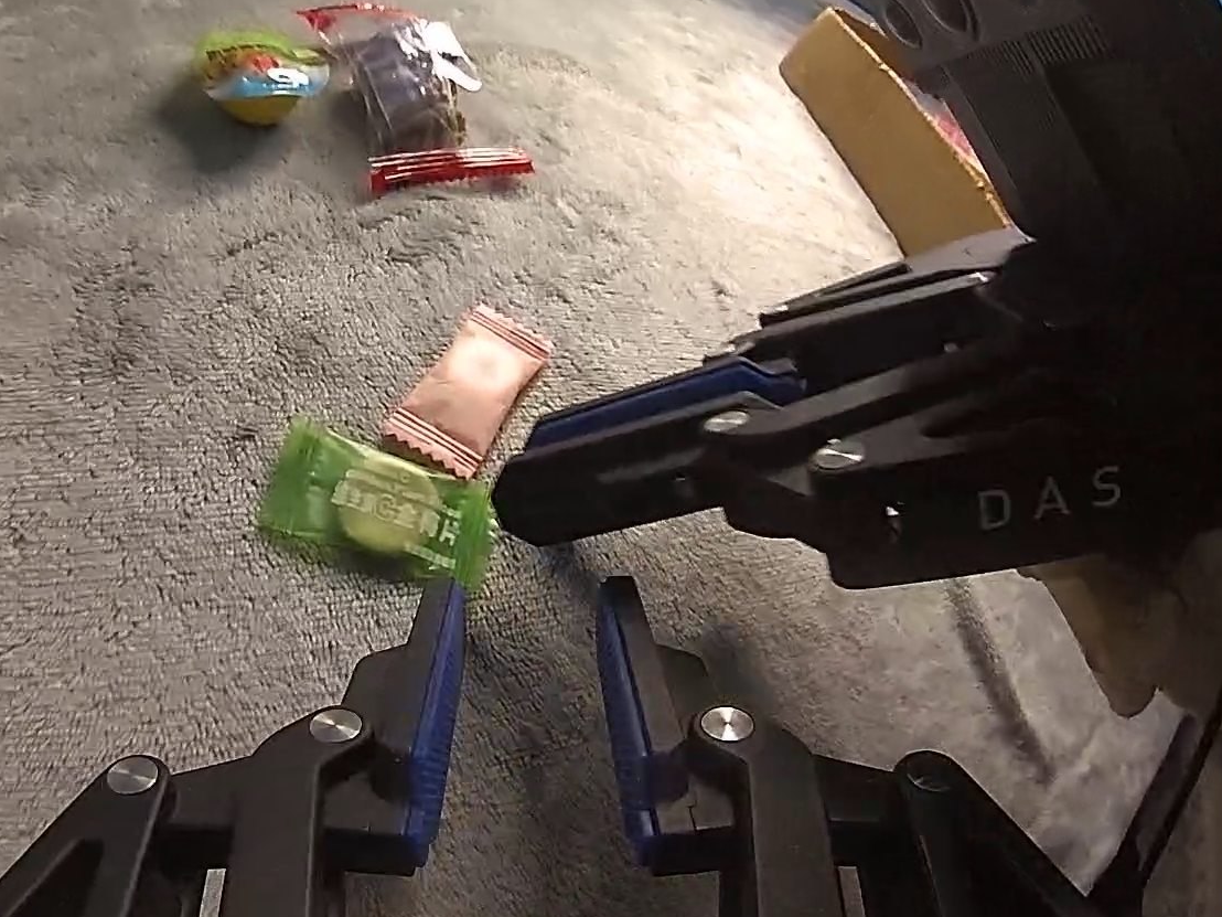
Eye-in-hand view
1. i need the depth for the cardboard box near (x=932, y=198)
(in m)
0.299 meters
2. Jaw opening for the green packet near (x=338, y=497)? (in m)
0.023 meters
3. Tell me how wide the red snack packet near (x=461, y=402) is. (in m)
0.021 meters
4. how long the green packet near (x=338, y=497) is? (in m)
0.048 meters
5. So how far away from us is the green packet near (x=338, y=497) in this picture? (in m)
0.133 meters
